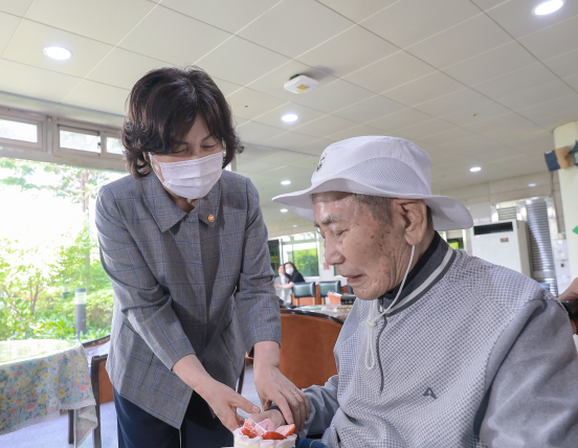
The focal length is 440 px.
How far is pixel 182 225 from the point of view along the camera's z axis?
4.30 ft

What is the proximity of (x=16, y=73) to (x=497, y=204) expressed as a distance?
435 inches

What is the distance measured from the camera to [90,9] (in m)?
3.37

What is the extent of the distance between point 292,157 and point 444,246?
711 centimetres

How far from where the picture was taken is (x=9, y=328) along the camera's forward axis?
4.83m

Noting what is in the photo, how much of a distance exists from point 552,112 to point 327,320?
544 cm

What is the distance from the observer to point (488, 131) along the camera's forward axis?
7143 mm

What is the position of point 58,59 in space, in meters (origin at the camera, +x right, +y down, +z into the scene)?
(-2.15, -1.53, 4.06)

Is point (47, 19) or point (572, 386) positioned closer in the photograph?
point (572, 386)

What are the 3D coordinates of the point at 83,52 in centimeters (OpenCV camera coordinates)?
(-187, -155, 397)

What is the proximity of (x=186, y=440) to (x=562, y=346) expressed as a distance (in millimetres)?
1030

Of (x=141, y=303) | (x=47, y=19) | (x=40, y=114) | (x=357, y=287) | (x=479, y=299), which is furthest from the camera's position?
(x=40, y=114)

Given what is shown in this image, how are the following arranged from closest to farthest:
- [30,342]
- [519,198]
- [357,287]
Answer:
[357,287] → [30,342] → [519,198]

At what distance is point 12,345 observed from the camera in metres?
2.76

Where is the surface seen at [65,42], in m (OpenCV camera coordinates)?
(-1.94, -1.57, 3.79)

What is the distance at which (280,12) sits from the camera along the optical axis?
11.7ft

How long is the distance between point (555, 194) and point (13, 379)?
11.9 metres

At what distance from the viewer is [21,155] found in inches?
200

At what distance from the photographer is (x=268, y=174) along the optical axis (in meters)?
9.21

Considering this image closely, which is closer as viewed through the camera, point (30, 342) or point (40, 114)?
point (30, 342)

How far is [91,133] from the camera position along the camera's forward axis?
5.74 meters

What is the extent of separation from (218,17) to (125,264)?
116 inches

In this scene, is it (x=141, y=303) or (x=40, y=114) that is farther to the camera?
(x=40, y=114)
